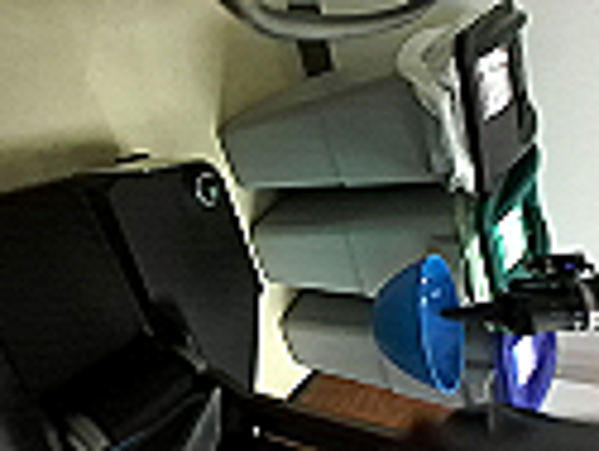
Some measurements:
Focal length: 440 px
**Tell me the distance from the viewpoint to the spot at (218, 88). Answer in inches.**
47.0 in

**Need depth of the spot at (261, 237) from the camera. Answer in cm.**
128.0 cm

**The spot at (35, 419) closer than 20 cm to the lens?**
No

